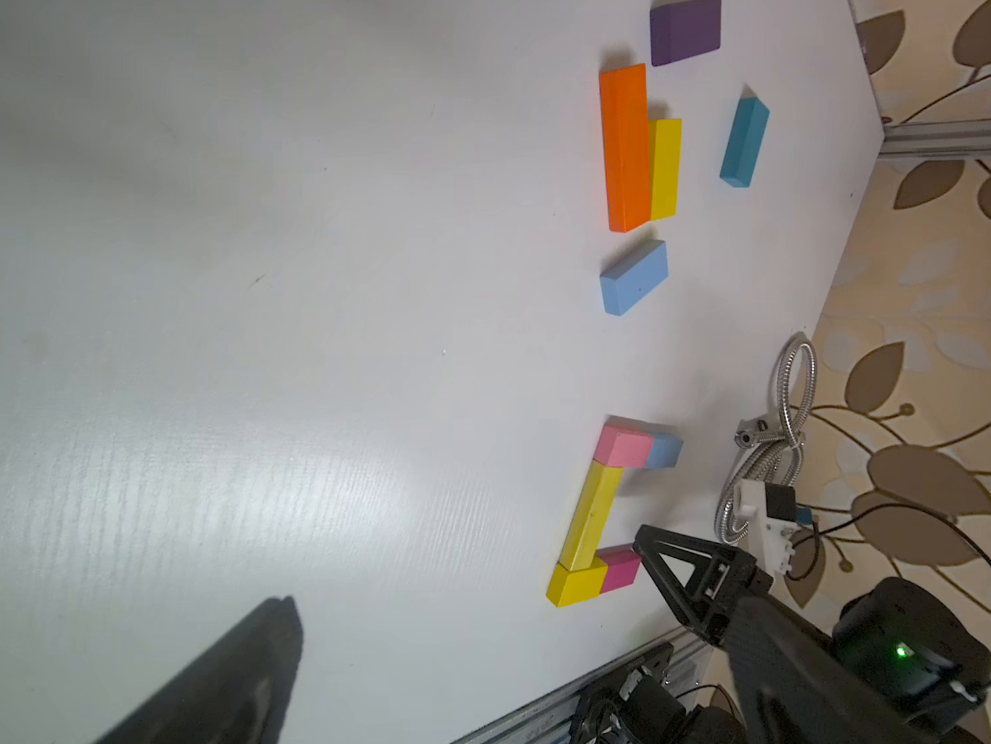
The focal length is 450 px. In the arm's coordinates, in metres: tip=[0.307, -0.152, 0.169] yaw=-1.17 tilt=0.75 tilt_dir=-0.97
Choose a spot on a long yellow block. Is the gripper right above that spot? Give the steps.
Long yellow block: at (603, 478)
Going straight down, the gripper lands at: (287, 401)
Error right in the picture ~ 0.219 m
Error up in the picture ~ -0.121 m
Picture right, in the arm's axes = (cos(yaw), sin(yaw)) = (cos(-1.17), sin(-1.17)) = (0.390, -0.921)
Picture up, in the arm's axes = (-sin(yaw), cos(yaw)) = (0.921, 0.390)
Move = error right * picture right + error up * picture up = 0.219 * (0.390, -0.921) + (-0.121) * (0.921, 0.390) = (-0.026, -0.249) m
Goal = tip + move = (0.307, -0.152) + (-0.026, -0.249) = (0.281, -0.401) m
Length of the move = sqrt((-0.026)**2 + (-0.249)**2) = 0.250 m
Lined up (within 0.02 m)? 0.250 >= 0.02, so no
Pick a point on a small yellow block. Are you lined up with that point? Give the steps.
Small yellow block: at (577, 586)
Going straight down, the gripper lands at: (287, 401)
Error right in the picture ~ 0.195 m
Error up in the picture ~ -0.212 m
Picture right, in the arm's axes = (cos(yaw), sin(yaw)) = (cos(-1.17), sin(-1.17)) = (0.390, -0.921)
Picture up, in the arm's axes = (-sin(yaw), cos(yaw)) = (0.921, 0.390)
Move = error right * picture right + error up * picture up = 0.195 * (0.390, -0.921) + (-0.212) * (0.921, 0.390) = (-0.119, -0.262) m
Goal = tip + move = (0.307, -0.152) + (-0.119, -0.262) = (0.188, -0.414) m
Length of the move = sqrt((-0.119)**2 + (-0.262)**2) = 0.288 m
Lined up (within 0.02 m)? 0.288 >= 0.02, so no
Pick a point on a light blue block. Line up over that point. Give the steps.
Light blue block: at (639, 272)
Going straight down, the gripper lands at: (287, 401)
Error right in the picture ~ 0.235 m
Error up in the picture ~ 0.035 m
Picture right, in the arm's axes = (cos(yaw), sin(yaw)) = (cos(-1.17), sin(-1.17)) = (0.390, -0.921)
Picture up, in the arm's axes = (-sin(yaw), cos(yaw)) = (0.921, 0.390)
Move = error right * picture right + error up * picture up = 0.235 * (0.390, -0.921) + 0.035 * (0.921, 0.390) = (0.124, -0.203) m
Goal = tip + move = (0.307, -0.152) + (0.124, -0.203) = (0.431, -0.355) m
Length of the move = sqrt(0.124**2 + (-0.203)**2) = 0.238 m
Lined up already (within 0.02 m)? 0.238 >= 0.02, so no
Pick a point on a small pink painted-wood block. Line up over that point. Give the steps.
Small pink painted-wood block: at (625, 444)
Going straight down, the gripper lands at: (287, 401)
Error right in the picture ~ 0.242 m
Error up in the picture ~ -0.098 m
Picture right, in the arm's axes = (cos(yaw), sin(yaw)) = (cos(-1.17), sin(-1.17)) = (0.390, -0.921)
Picture up, in the arm's axes = (-sin(yaw), cos(yaw)) = (0.921, 0.390)
Move = error right * picture right + error up * picture up = 0.242 * (0.390, -0.921) + (-0.098) * (0.921, 0.390) = (0.004, -0.261) m
Goal = tip + move = (0.307, -0.152) + (0.004, -0.261) = (0.311, -0.413) m
Length of the move = sqrt(0.004**2 + (-0.261)**2) = 0.261 m
Lined up already (within 0.02 m)? 0.261 >= 0.02, so no
